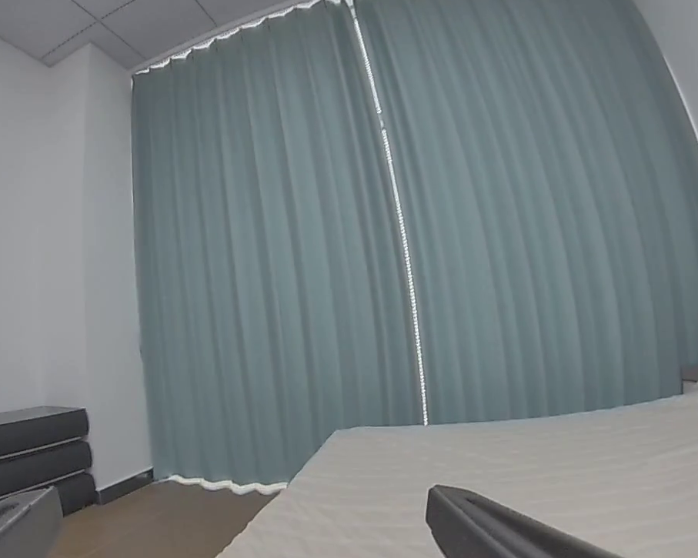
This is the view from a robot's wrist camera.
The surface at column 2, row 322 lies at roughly 1.60 m from the camera.
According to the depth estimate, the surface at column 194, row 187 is 2.29 m from the camera.
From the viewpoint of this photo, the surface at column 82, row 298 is 1.82 m away.
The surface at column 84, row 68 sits 2.04 m from the camera.
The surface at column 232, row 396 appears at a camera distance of 2.11 m.
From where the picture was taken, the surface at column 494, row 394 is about 1.88 m away.
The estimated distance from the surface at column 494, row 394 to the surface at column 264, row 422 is 1.19 m.
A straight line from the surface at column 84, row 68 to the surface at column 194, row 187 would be 1.12 m long.
